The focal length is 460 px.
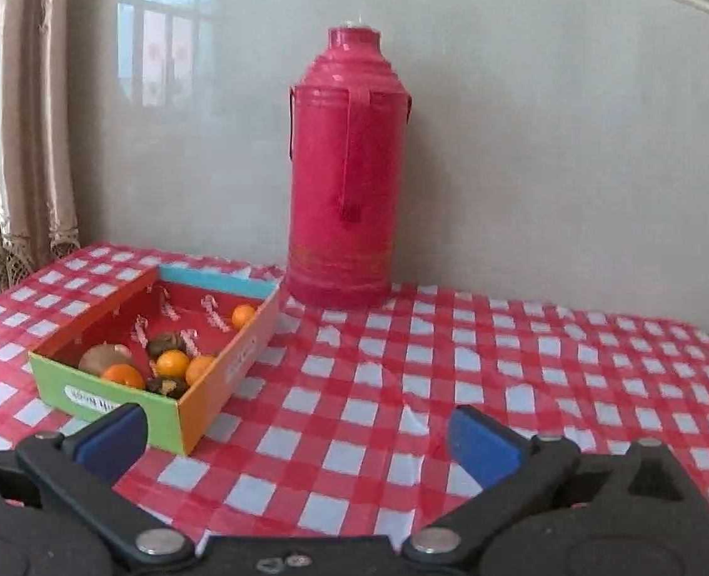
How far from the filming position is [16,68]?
22.64 inches

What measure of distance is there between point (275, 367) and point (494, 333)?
0.925 feet

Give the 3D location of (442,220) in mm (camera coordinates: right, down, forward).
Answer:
(132, -100, 681)

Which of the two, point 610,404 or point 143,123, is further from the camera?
point 143,123

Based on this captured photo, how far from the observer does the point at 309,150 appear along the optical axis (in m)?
0.54

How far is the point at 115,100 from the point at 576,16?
0.77m

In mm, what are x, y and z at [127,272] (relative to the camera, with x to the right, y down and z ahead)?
(-342, -26, 648)

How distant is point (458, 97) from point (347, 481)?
52.5 cm

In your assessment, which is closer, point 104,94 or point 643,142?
point 643,142

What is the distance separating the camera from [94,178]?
2.503 feet

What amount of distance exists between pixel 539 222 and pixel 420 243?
0.19 meters

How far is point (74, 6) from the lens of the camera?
0.64 m

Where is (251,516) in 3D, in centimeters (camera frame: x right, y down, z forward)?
(-6.9, 15.9, 29.1)

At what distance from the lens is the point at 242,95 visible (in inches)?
26.25

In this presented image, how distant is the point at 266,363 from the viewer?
0.47 m

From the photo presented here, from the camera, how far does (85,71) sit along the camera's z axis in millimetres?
689

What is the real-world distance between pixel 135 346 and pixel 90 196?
47.5 centimetres

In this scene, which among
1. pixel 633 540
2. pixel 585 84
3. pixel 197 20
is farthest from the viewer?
pixel 197 20

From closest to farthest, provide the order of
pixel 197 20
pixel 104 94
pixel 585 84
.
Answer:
pixel 585 84, pixel 197 20, pixel 104 94

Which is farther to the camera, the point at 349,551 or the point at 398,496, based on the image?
the point at 398,496

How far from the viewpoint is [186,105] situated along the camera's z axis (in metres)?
0.69

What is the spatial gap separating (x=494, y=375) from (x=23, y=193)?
2.631ft

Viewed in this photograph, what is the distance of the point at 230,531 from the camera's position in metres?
0.28
